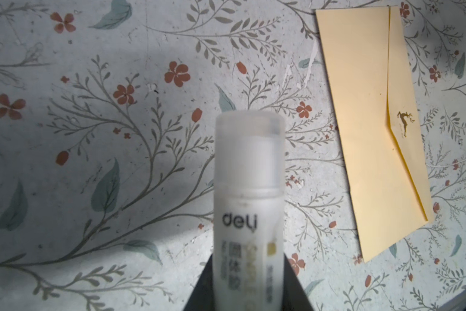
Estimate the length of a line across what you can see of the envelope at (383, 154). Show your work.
Physical size ≈ 22.0 cm
Edge pixels: (356, 8), (400, 239)
Size in pixels = sqrt((400 - 356)^2 + (239 - 8)^2) = 235 px
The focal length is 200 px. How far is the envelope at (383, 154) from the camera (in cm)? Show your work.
Distance from the camera = focal length * physical size / size in pixels = 200 * 22.0 / 235 = 18.7 cm
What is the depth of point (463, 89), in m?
0.246
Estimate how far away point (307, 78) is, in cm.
17.6
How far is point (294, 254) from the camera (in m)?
0.172
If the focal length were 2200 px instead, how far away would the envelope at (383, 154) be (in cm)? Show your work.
Distance from the camera = focal length * physical size / size in pixels = 2200 * 22.0 / 235 = 206.0 cm
